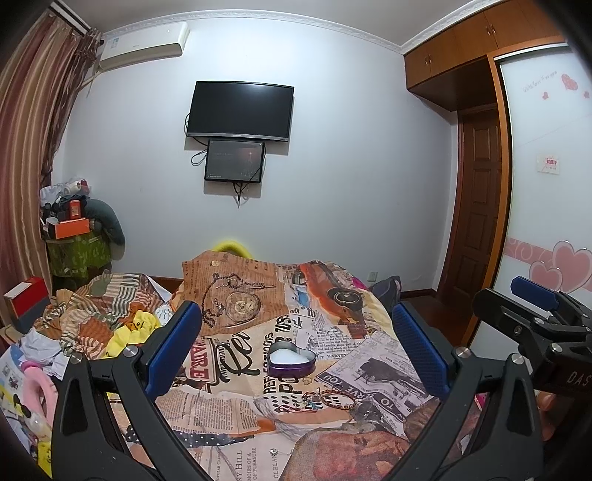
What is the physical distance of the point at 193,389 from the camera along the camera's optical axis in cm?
30.4

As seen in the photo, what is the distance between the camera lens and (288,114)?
1.431m

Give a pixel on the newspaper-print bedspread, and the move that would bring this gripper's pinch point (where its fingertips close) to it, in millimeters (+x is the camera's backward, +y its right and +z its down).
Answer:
(355, 355), offset (-331, 136, 236)

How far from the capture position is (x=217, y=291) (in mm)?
750

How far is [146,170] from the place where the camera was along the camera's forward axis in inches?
53.26

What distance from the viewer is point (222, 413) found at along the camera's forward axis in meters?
0.265

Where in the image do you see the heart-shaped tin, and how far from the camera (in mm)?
(291,360), 411 mm

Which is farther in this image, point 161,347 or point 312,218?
point 312,218

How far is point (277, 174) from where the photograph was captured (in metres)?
1.574

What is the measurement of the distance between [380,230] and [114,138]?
91.85 inches

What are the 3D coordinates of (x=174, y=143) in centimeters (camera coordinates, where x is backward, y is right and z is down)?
(-136.3, -87.9, -67.7)

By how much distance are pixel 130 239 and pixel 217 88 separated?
1298 millimetres

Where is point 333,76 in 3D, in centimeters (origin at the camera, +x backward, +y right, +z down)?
(-147.6, 30.0, -129.9)

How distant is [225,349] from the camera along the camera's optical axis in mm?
441

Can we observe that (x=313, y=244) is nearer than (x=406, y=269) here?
Yes

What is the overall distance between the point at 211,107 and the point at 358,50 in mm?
1366

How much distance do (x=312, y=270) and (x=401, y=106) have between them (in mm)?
1691

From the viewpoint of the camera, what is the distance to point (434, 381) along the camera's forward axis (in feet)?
0.210

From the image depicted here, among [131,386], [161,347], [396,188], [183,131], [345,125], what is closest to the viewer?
[131,386]

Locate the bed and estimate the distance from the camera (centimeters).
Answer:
[229, 407], 28.0 centimeters
